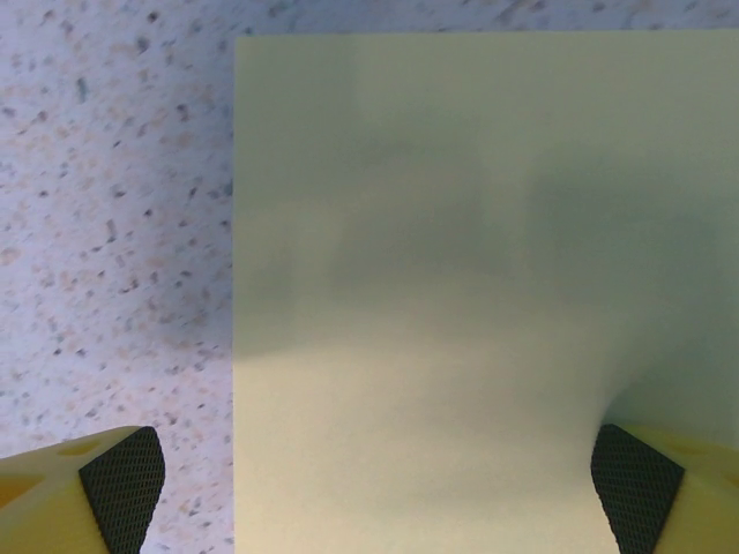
What distance is the sheet at (x=462, y=266) from the camera at?
A: 9.4 cm B: 5.6 cm C: 26.0 cm D: 15.6 cm
A
camera to the spot at (x=659, y=420) distance pls
A: 2.5 cm B: 9.0 cm C: 4.8 cm
B
I'm wondering how far the spot at (x=35, y=201) is from the sheet at (x=462, y=266).
A: 11.3 cm B: 3.6 cm C: 7.7 cm D: 5.2 cm
A
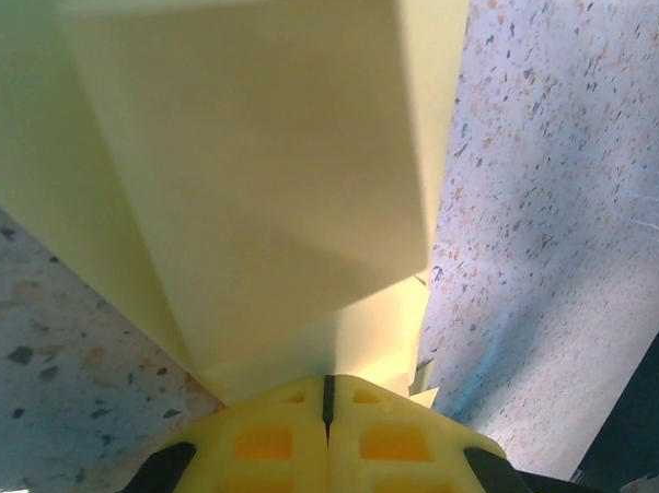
What distance is the folded paper at (x=257, y=176) from the camera at?
A: 6.0 cm B: 10.4 cm
A
camera to the spot at (x=24, y=191) distance pls
A: 4.3 cm B: 9.5 cm
A
I'm wondering how far the folded paper at (x=257, y=176) is from the spot at (x=268, y=352).
A: 2.2 cm B: 1.0 cm C: 3.3 cm D: 1.5 cm
C
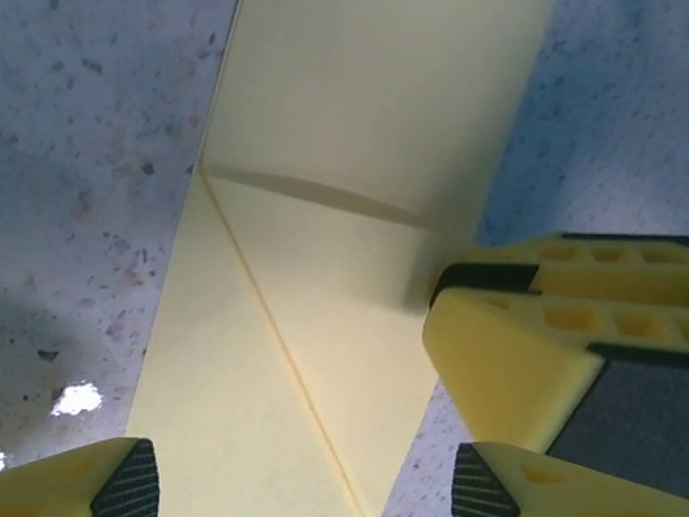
What distance is the spot at (x=369, y=230) from the camera at?
A: 33.8 cm B: 21.8 cm C: 9.1 cm D: 14.1 cm
D
camera to the spot at (x=688, y=328) distance pls
A: 12.1 cm B: 17.8 cm
A
I'm wondering how far the spot at (x=277, y=180) is from the spot at (x=531, y=174).
A: 10.7 cm B: 3.5 cm C: 6.1 cm
A
